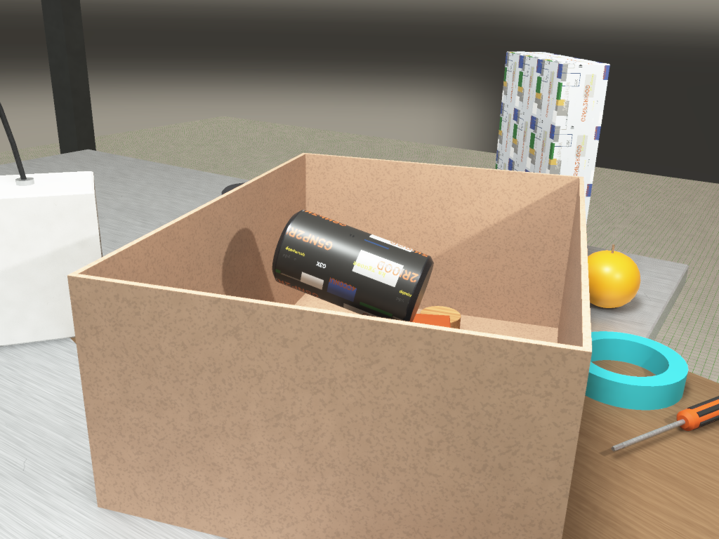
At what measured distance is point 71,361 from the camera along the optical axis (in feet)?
2.187

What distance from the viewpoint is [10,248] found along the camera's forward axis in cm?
66.0

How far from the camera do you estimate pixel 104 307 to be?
0.416 metres

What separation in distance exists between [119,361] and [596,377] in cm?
40.7

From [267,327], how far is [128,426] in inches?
5.08

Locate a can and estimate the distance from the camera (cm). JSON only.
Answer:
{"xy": [351, 267], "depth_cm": 55.2}

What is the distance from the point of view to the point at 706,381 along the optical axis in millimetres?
661

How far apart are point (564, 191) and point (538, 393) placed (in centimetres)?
39.6

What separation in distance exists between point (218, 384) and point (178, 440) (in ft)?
0.178

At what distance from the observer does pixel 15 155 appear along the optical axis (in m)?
0.671

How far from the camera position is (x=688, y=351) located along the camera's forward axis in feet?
7.549

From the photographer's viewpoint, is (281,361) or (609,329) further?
(609,329)

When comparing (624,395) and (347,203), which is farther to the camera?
(347,203)

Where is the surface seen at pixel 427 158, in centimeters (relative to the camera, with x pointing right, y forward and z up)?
(50.5, 514.0, 82.1)

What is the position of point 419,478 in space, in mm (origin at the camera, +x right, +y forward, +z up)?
(34, 394, -118)

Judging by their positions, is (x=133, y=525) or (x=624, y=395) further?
(x=624, y=395)

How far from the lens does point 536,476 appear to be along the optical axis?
0.372 metres

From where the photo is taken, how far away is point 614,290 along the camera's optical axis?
0.785m
